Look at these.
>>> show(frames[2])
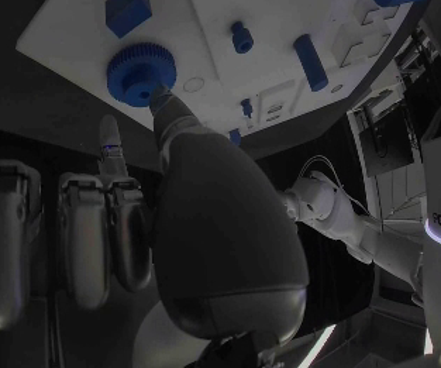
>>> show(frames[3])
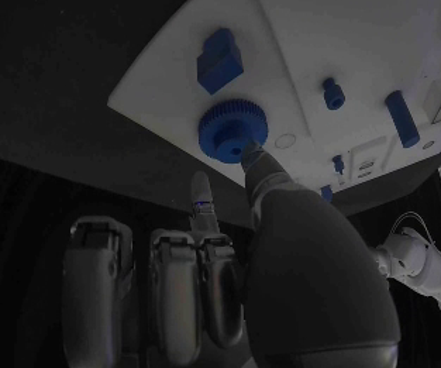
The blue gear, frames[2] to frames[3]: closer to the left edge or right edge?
Right edge

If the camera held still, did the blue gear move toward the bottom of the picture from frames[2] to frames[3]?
Yes

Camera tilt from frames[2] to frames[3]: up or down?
Up

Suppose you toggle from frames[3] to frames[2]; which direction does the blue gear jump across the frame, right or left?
Left

